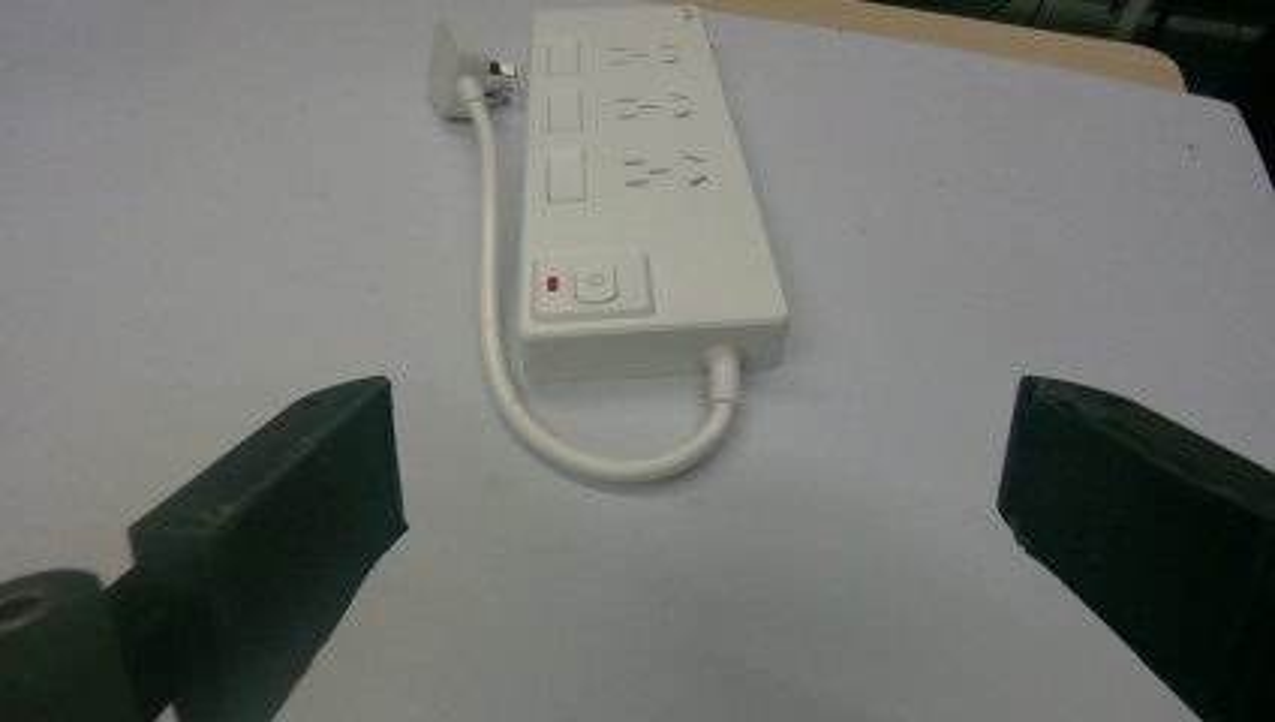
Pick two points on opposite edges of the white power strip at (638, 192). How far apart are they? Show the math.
Real size ~ 8.3 cm
Edges: (524, 198), (750, 188)
Apparent size = sqrt((750 - 524)**2 + (198 - 188)**2) = 226 px
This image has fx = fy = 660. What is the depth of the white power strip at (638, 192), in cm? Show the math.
Distance = focal length * real size / apparent size = 660 * 8.3 / 226 = 24.2 cm
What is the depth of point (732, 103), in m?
0.321
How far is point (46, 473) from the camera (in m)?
0.199
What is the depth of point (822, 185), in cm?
28.2
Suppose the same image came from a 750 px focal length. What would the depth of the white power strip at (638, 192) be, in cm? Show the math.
Distance = focal length * real size / apparent size = 750 * 8.3 / 226 = 27.5 cm
